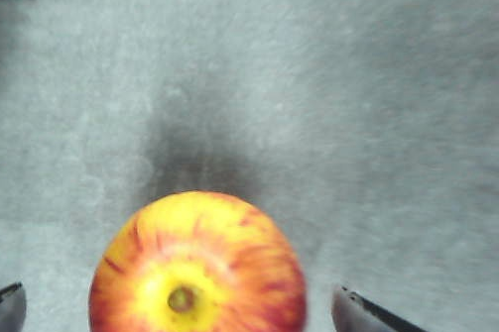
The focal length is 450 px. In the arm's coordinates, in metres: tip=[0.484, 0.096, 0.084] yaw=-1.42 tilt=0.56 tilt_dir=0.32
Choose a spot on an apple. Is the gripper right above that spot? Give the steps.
Apple: at (196, 300)
Spot straight below the gripper: (189, 296)
Gap right in the picture ≈ 0.003 m
Gap up in the picture ≈ -0.001 m
Picture right, in the arm's axes = (cos(yaw), sin(yaw)) = (cos(-1.42), sin(-1.42)) = (0.150, -0.989)
Picture up, in the arm's axes = (-sin(yaw), cos(yaw)) = (0.989, 0.150)
Move = gap right × picture right + gap up × picture up = 0.003 × (0.150, -0.989) + (-0.001) × (0.989, 0.150) = (-0.001, -0.003) m
Goal = tip + move = (0.484, 0.096) + (-0.001, -0.003) = (0.483, 0.093) m
Length of the move = √((-0.001)² + (-0.003)²) = 0.003 m
Lined up (within 0.02 m)? 0.003 < 0.02, so yes
